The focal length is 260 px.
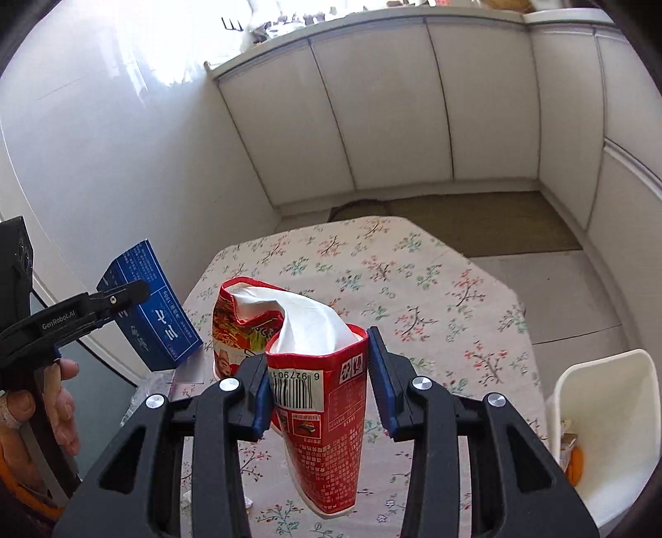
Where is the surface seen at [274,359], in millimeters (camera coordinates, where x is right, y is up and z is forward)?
(-18, -30, 85)

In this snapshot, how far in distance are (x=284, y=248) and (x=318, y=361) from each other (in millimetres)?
429

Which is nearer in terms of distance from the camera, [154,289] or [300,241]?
[154,289]

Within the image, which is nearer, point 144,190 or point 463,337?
point 463,337

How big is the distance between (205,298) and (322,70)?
31.55 inches

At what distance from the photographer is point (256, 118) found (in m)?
0.838

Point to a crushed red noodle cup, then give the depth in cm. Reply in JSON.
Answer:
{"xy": [323, 397], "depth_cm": 8.3}

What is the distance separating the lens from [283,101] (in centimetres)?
77.6

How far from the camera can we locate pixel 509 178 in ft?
2.591

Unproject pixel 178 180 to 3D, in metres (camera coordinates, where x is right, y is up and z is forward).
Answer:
(-0.442, 0.280, 0.639)

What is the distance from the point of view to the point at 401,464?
0.192 metres

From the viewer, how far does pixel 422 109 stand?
27.62 inches

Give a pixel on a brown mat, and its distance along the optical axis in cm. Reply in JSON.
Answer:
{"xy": [476, 219], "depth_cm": 79.3}

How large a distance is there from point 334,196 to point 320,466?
1062mm

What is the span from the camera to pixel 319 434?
0.278 ft

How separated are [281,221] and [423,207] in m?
0.655

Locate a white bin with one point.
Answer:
(600, 414)

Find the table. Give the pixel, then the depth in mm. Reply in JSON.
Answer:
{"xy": [435, 290], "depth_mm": 336}

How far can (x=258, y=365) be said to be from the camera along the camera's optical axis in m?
0.089

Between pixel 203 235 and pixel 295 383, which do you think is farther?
pixel 203 235

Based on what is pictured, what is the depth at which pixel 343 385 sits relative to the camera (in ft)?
0.296
